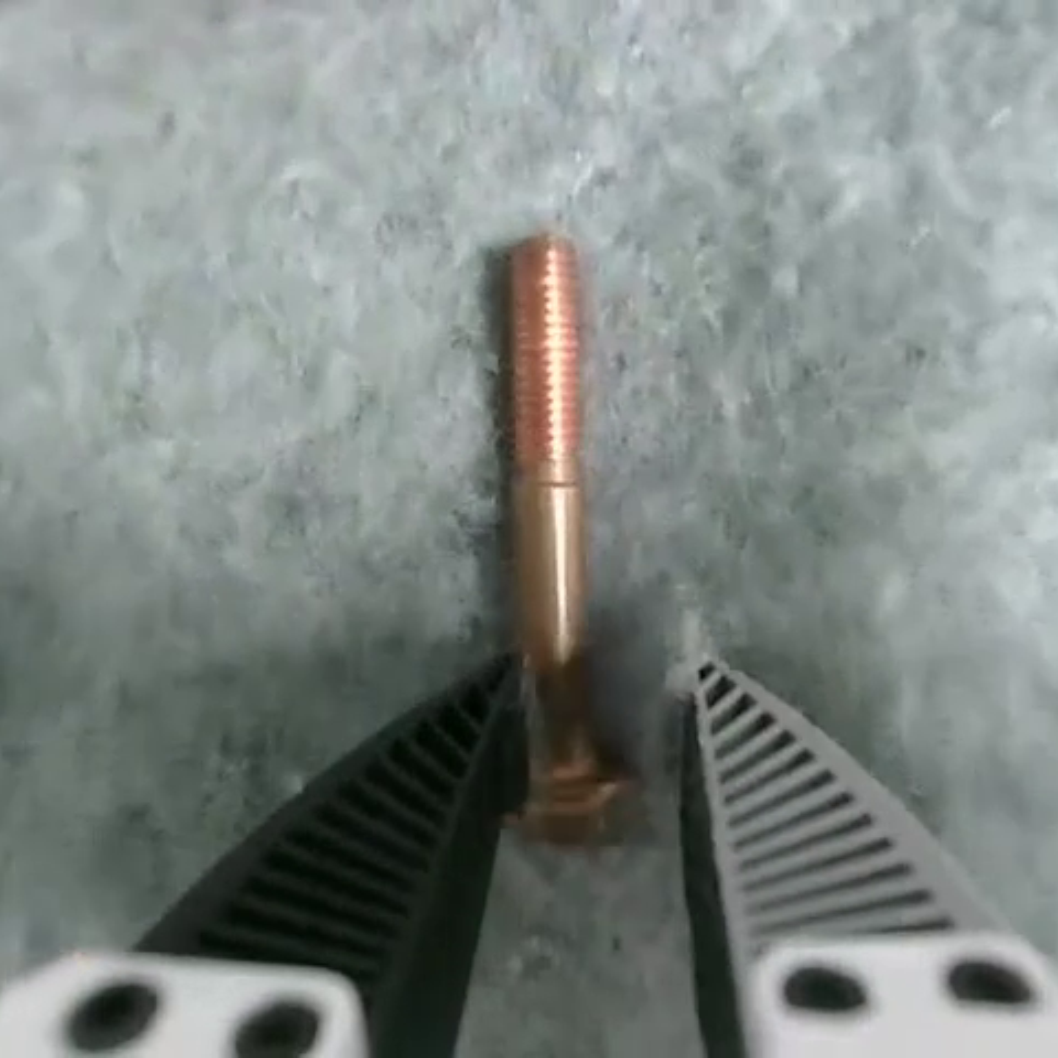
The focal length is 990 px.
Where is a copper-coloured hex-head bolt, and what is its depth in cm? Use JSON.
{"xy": [571, 792], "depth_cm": 12.3}
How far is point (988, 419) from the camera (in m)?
0.126
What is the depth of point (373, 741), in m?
0.111
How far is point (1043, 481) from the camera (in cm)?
12.7
